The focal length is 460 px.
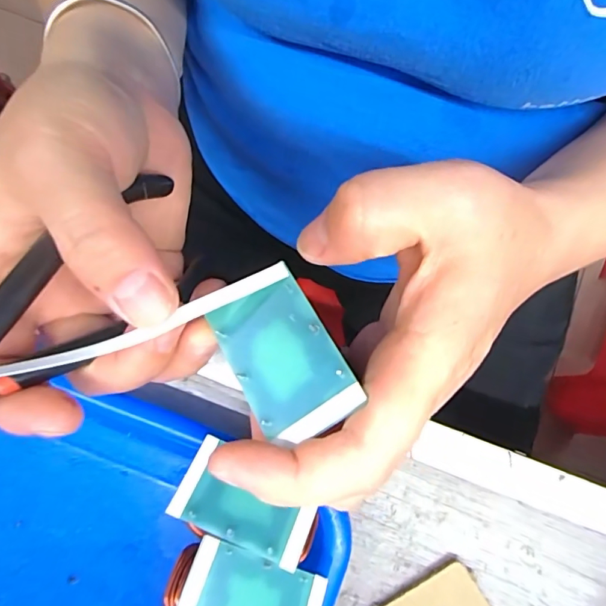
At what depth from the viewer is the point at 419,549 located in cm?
21.5

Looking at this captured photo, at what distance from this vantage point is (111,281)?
0.122m

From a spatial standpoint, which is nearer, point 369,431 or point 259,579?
point 369,431

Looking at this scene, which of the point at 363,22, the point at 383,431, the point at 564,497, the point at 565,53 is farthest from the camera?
the point at 564,497

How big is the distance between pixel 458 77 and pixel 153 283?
143 millimetres

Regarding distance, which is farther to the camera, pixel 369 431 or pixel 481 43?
pixel 481 43

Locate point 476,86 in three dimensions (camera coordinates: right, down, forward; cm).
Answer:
(7.0, -8.7, 17.8)

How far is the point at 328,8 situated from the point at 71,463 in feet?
0.750

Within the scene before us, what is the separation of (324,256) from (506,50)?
0.344ft

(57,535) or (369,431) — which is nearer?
(369,431)

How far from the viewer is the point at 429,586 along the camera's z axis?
0.681 feet

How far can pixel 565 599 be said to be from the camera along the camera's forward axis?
0.691 feet

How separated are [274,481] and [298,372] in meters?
0.030

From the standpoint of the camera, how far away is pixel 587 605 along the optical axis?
8.26 inches

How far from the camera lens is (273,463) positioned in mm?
116

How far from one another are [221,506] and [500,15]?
19.6 centimetres

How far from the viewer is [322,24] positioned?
18.0 cm

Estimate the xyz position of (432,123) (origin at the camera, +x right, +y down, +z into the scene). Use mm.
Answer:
(67, -93, 230)

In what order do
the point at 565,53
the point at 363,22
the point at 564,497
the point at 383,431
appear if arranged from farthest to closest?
the point at 564,497 → the point at 363,22 → the point at 565,53 → the point at 383,431

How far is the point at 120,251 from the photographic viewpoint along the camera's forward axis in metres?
0.120

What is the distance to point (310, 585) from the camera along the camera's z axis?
0.172 m

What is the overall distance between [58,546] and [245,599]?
0.351ft

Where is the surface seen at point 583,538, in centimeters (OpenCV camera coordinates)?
(13.2, 11.0, 21.3)
